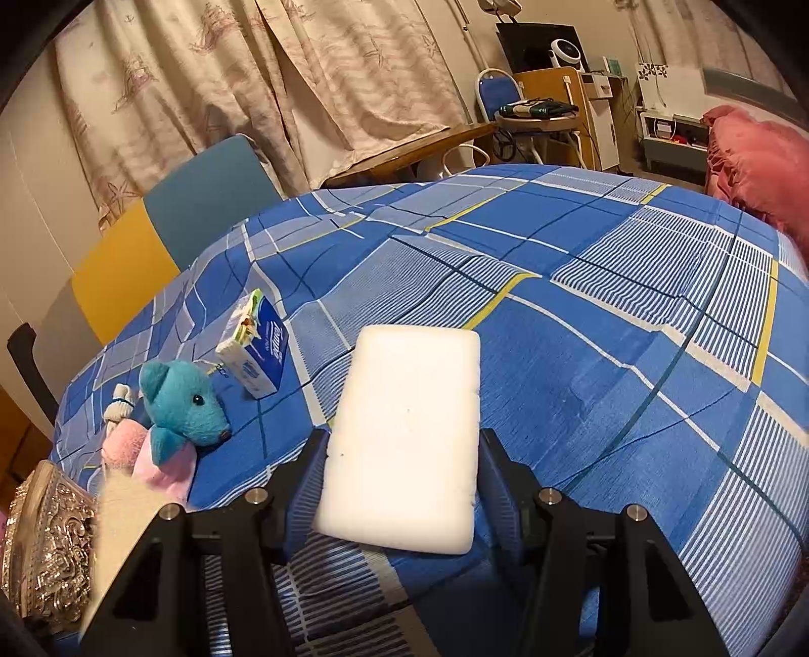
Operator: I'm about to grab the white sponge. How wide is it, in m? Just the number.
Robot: 0.057
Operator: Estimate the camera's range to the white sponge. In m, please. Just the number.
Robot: 0.120
